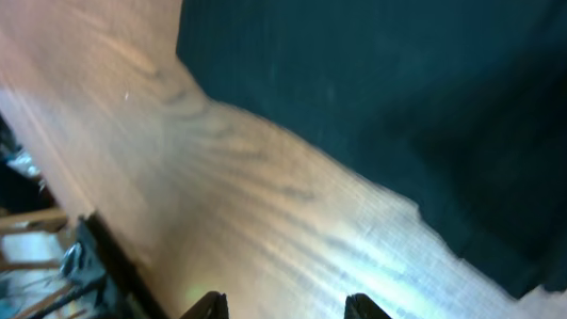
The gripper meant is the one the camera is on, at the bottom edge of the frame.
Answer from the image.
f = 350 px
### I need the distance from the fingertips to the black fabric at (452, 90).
12.5 centimeters

